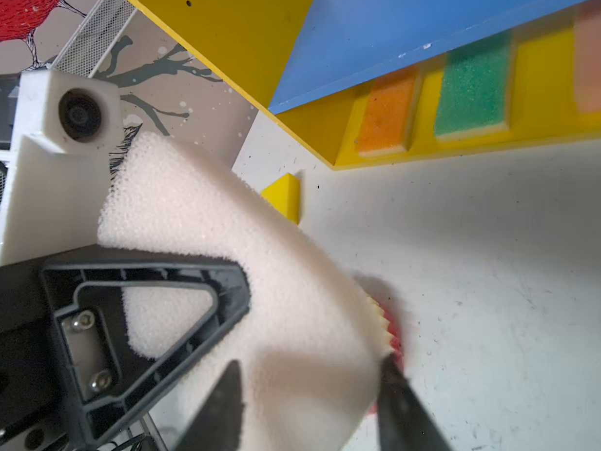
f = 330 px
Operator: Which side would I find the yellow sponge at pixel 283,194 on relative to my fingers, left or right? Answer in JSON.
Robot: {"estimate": "left"}
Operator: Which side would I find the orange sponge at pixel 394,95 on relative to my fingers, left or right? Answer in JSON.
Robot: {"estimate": "right"}
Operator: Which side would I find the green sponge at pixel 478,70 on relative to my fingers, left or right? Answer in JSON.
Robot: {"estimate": "right"}
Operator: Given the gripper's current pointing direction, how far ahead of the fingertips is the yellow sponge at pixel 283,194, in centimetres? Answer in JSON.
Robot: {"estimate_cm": 39.1}
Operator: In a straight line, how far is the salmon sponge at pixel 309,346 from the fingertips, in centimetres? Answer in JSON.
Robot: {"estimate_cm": 0.7}
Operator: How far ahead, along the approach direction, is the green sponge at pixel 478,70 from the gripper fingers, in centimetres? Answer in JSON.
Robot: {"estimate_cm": 29.6}
